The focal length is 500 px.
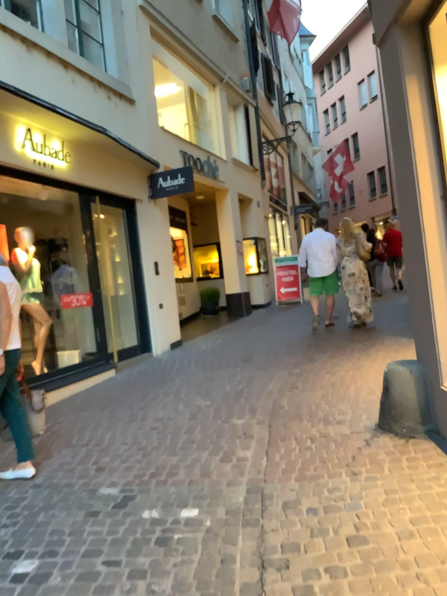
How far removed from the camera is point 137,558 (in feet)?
7.52

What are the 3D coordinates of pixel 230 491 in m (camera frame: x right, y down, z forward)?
(0.05, 1.15, 2.89)

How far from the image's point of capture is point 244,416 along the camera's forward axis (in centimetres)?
420

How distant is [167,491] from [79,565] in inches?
30.0

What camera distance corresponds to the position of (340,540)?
227 centimetres

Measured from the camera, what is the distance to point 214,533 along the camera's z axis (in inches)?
96.9

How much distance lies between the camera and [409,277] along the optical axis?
3391mm

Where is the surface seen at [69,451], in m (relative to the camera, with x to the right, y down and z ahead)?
(-1.14, 1.19, 3.73)

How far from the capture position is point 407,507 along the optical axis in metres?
2.47

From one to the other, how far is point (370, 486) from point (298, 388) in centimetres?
211

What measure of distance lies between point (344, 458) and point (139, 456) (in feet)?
4.61

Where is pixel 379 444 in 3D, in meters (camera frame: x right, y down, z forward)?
(1.02, 0.99, 3.25)

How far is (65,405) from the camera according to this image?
4.99 meters

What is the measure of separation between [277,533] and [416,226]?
6.72 ft

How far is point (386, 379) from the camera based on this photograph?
347cm

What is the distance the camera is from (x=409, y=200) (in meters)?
3.20
